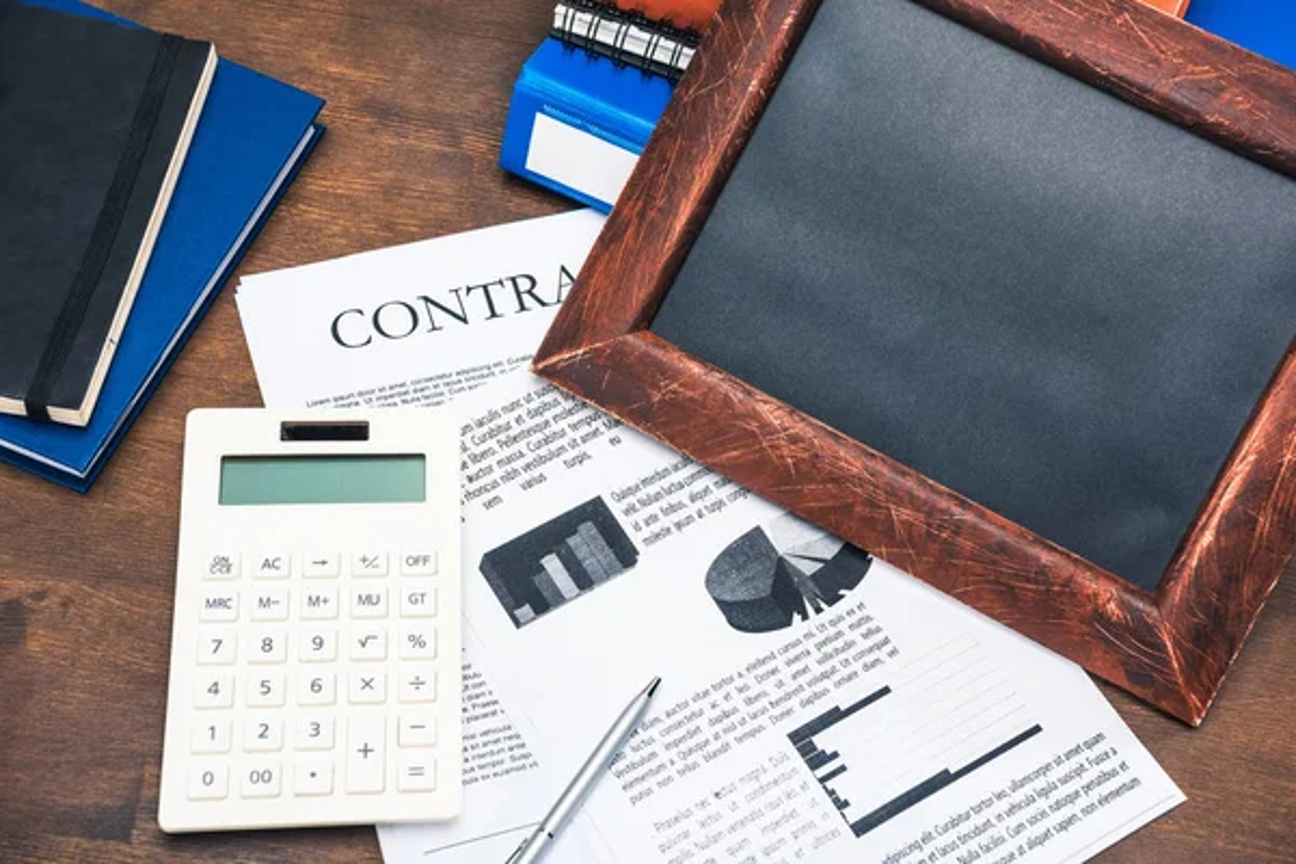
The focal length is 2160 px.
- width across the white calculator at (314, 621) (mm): 115
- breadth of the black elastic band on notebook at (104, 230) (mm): 8
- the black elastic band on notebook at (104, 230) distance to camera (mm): 930
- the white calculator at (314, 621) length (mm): 168
